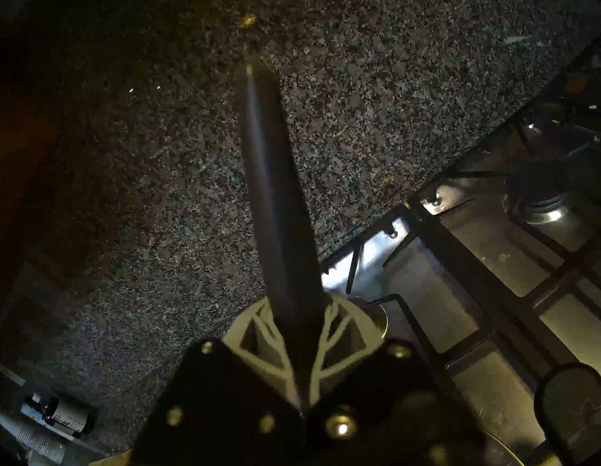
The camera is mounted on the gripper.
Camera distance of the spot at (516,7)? Approx. 332 mm
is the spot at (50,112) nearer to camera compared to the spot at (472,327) No
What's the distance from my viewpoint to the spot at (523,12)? Approx. 337 mm
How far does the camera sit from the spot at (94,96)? Approx. 334 mm
